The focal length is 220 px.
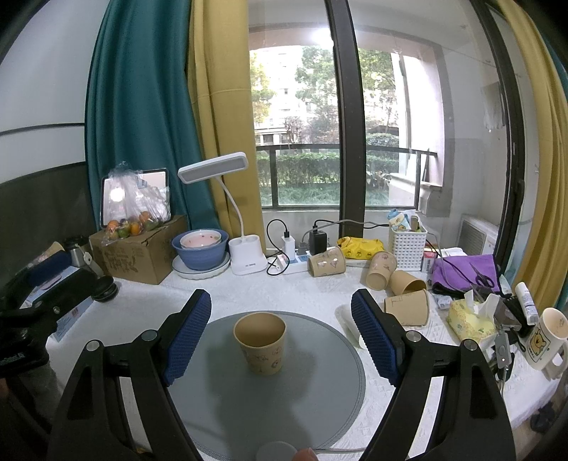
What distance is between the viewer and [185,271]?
552mm

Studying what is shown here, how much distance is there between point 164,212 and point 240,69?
0.46m

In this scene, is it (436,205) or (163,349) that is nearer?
(163,349)

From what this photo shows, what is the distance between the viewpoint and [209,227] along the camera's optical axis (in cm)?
66.1

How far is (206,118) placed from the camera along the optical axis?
49.0 centimetres

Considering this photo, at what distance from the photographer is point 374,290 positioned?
47.0 cm

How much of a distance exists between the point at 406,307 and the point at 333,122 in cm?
58.0

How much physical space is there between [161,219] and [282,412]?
1.921 ft

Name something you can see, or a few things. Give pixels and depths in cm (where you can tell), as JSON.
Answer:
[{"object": "cup", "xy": [260, 343]}, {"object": "round grey mat", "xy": [220, 401], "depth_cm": 23.1}, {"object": "tissue pack", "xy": [469, 319]}]

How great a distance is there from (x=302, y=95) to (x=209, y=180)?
0.40 metres

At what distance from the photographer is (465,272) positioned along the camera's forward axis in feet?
1.31

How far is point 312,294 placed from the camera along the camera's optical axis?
1.592ft

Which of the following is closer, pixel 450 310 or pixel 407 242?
pixel 450 310

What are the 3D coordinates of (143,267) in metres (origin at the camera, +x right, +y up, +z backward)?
(-0.364, -0.096, -0.491)

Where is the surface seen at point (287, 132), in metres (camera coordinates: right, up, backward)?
(0.021, 0.324, -0.669)

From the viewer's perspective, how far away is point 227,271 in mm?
598

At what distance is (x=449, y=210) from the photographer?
175.1 cm

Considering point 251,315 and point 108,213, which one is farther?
point 108,213
